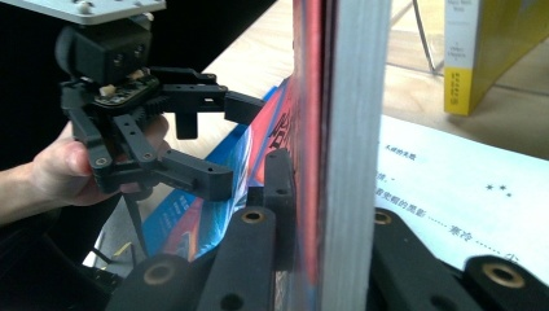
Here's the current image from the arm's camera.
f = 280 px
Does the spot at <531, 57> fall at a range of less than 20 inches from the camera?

yes

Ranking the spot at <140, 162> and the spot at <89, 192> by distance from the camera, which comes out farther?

the spot at <89, 192>

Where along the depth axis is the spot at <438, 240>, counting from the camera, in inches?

5.2 inches

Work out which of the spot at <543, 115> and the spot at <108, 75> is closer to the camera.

the spot at <543, 115>

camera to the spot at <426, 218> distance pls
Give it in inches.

5.7 inches

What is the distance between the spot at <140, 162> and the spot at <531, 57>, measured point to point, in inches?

9.6 inches

